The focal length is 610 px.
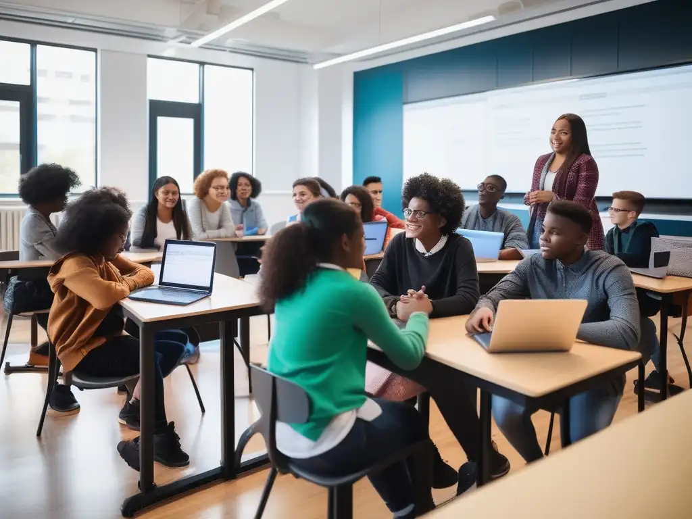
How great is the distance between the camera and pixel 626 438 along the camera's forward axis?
2.50 ft

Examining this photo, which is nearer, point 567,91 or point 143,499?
point 143,499

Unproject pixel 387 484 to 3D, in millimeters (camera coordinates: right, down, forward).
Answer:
(117, 633, 1732)

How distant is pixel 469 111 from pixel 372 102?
181cm

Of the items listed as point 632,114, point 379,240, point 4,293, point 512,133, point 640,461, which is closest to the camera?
point 640,461

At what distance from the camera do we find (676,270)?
3436 mm

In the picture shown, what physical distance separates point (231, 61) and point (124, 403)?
635 cm

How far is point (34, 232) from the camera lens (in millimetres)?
3582

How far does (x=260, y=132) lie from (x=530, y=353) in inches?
300

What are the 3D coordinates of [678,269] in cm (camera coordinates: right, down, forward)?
(186, 5, 343)

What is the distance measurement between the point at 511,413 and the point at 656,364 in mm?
1818

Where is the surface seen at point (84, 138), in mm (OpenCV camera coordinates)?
(-3198, -1477, 7523)

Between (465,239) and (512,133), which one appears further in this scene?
(512,133)

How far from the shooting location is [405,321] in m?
2.15

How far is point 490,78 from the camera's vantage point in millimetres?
7188

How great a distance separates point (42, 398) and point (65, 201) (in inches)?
45.6

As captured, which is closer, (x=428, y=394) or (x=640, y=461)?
(x=640, y=461)

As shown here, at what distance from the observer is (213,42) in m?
8.09

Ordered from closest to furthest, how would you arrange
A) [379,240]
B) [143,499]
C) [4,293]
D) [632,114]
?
[143,499] < [4,293] < [379,240] < [632,114]

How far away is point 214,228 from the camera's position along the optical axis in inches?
206

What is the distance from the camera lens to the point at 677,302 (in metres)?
3.05

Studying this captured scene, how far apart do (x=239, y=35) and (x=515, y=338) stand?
7138 millimetres

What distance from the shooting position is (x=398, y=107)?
8.45 m
